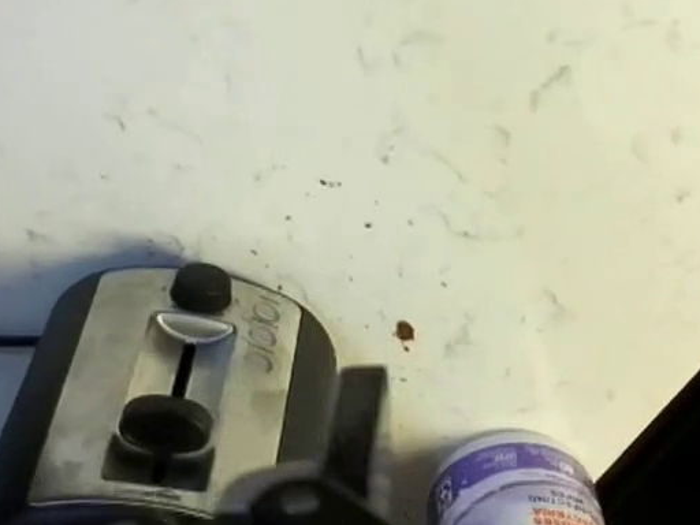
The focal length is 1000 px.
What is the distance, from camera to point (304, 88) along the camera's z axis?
0.494 m

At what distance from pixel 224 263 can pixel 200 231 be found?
0.88 inches

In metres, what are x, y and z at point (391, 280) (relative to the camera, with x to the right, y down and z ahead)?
(0.023, 0.010, 0.547)

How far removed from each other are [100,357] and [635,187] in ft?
0.911

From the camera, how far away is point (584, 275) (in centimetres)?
53.9

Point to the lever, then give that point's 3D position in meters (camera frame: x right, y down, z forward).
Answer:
[166,423], at (-0.075, 0.067, 0.425)

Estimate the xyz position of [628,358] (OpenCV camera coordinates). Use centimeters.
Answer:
(16.2, 5.6, 56.9)

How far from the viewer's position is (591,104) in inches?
19.14

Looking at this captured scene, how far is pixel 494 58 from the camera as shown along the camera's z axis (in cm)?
47.8

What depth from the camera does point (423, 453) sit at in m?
0.606

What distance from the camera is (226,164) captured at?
51.9cm

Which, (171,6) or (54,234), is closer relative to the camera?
(171,6)

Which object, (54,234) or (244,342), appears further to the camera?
(54,234)

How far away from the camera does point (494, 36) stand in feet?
1.549

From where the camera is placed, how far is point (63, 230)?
0.545 metres

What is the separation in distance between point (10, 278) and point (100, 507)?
7.56 inches

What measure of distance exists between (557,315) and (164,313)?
0.211 m

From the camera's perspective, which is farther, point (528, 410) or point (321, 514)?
point (528, 410)
